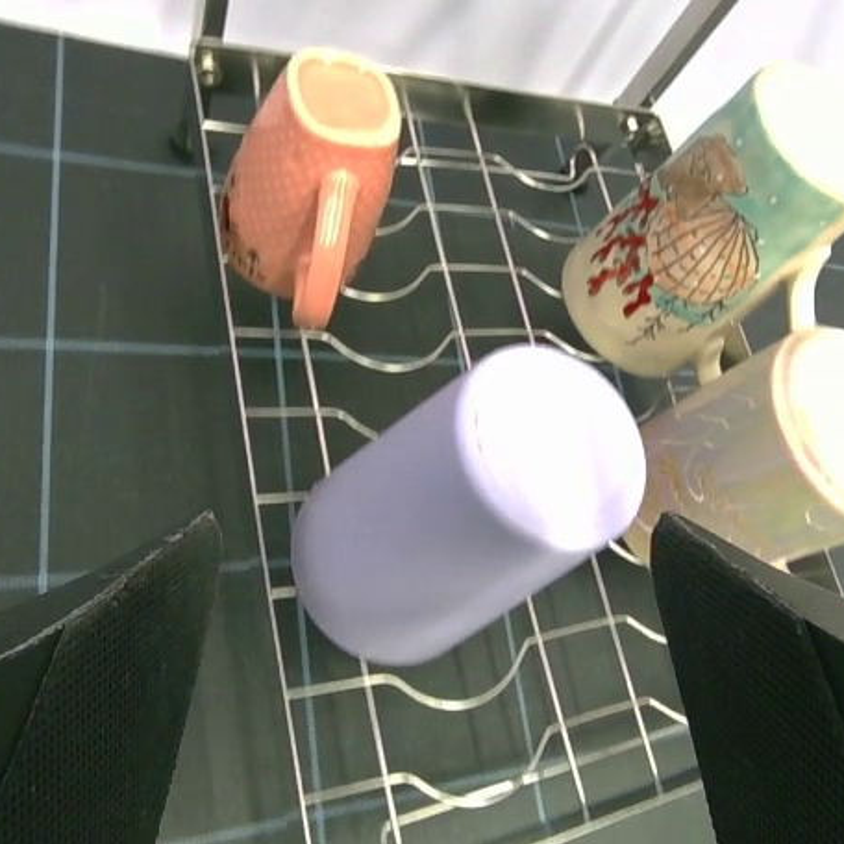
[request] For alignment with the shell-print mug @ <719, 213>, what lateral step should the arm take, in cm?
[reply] Measured left/right from the fingertips, the shell-print mug @ <719, 213> sits 11.9 centimeters right.
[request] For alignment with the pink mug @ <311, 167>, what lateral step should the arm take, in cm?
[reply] Measured left/right from the fingertips, the pink mug @ <311, 167> sits 4.7 centimeters left.
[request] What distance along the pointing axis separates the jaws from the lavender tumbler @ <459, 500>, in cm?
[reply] For the fingertips to be even with the lavender tumbler @ <459, 500>, the arm must advance 3.0 centimeters.
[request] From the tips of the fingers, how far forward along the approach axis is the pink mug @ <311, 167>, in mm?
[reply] In the pointing direction, the distance still to close between the jaws and the pink mug @ <311, 167> is 169 millimeters.
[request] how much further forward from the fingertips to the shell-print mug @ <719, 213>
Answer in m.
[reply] In the gripper's forward direction, the gap from the tips to the shell-print mug @ <719, 213> measures 0.190 meters.
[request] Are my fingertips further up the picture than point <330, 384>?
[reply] No.
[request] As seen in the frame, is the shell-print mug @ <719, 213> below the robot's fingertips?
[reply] No.
